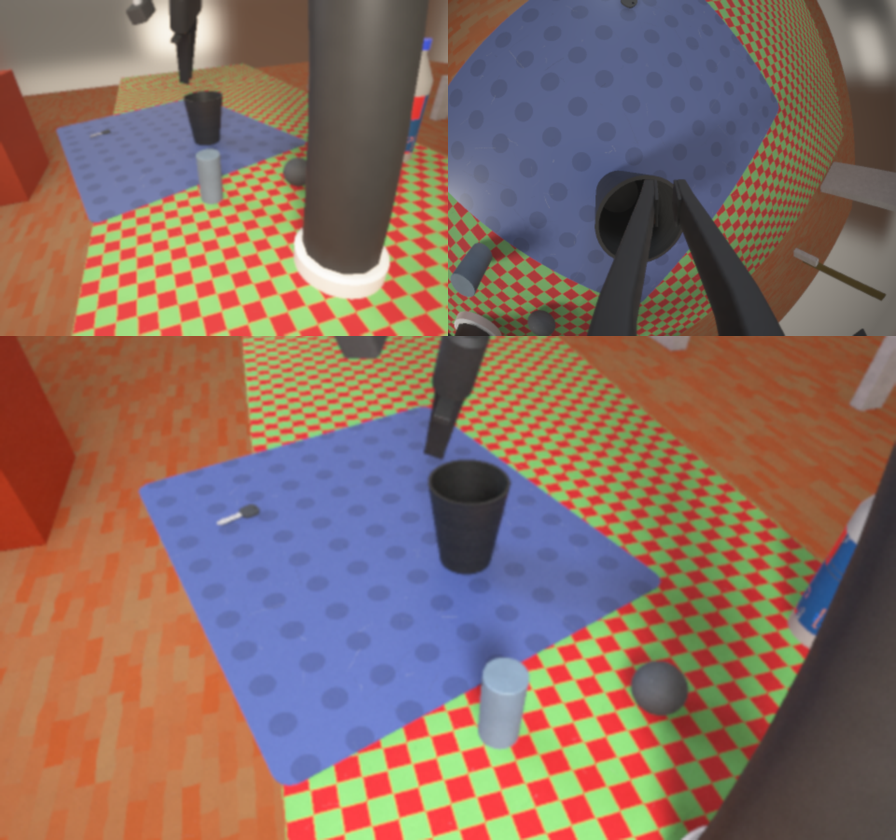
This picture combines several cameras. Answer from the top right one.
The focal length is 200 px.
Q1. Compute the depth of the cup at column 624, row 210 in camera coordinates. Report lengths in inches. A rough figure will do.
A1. ~9 in

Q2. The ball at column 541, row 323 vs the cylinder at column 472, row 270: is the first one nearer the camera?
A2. no

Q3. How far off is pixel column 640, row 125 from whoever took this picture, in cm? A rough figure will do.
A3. ~23 cm

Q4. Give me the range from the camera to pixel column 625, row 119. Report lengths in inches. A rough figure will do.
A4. ~9 in

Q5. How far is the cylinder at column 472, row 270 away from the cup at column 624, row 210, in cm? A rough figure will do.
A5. ~20 cm

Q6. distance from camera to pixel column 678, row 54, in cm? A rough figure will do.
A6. ~24 cm

